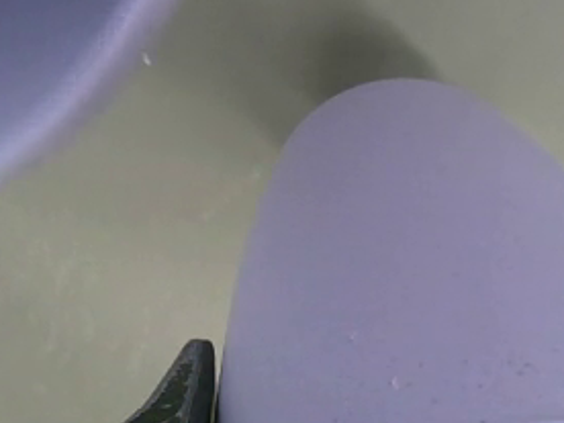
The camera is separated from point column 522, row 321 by 87 mm.
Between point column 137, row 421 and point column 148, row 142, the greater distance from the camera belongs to point column 148, row 142.
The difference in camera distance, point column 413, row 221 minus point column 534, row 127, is -97 mm.
